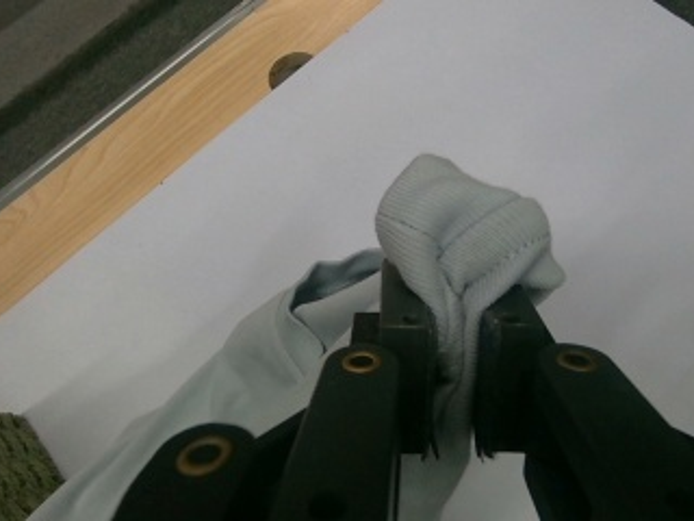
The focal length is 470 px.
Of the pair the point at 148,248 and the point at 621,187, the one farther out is the point at 148,248.
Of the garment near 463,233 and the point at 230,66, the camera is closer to the garment near 463,233.
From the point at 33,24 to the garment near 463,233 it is 64 in.
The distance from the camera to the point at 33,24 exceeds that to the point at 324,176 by 38 in.
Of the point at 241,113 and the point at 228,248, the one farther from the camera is the point at 241,113.
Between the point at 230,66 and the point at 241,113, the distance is 2 in.
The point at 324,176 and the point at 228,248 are 4 in apart.
